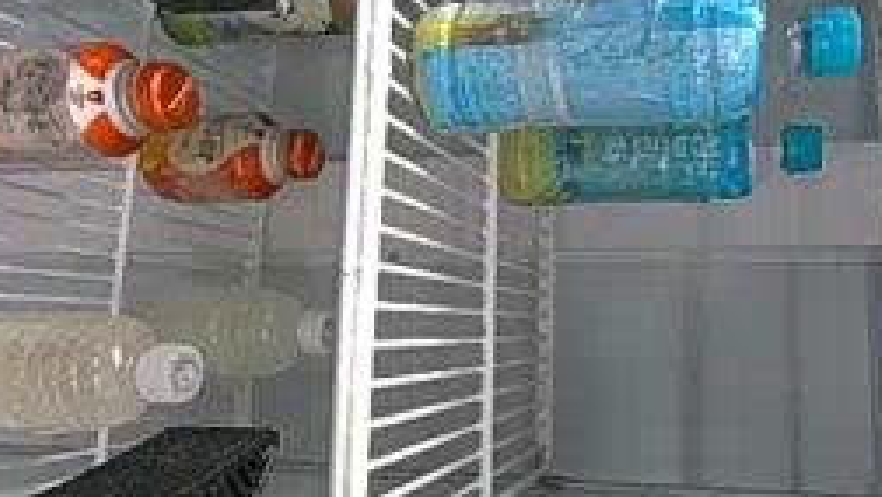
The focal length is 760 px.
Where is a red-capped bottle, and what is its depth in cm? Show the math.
Pixel: (40, 103)
Edge pixels: (70, 51), (76, 156)
Span in the image = √((76 - 70)² + (156 - 51)²) = 105 px
Physical span ≈ 5.7 cm
Distance = focal length · physical span / span in the image = 760 · 5.7 / 105 = 41.3 cm
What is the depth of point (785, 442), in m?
0.593
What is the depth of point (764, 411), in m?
0.601
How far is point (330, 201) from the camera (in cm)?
68.2
